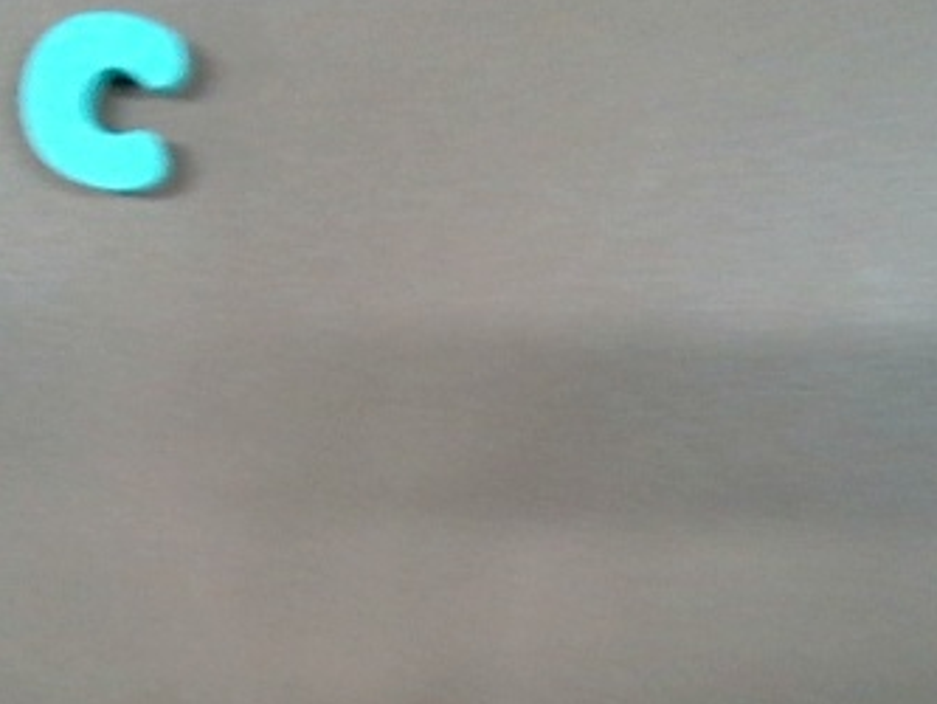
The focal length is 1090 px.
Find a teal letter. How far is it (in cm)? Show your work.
Location: (91, 52)
Edges: (83, 185), (118, 11)
Size in pixels = √((118 − 83)² + (185 − 11)²) = 177 px
True size ≈ 2.5 cm
Depth = focal length × true size / size in pixels = 1090 × 2.5 / 177 = 15.4 cm
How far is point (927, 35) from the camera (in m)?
0.164
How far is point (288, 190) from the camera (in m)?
0.165
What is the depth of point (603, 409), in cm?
17.1
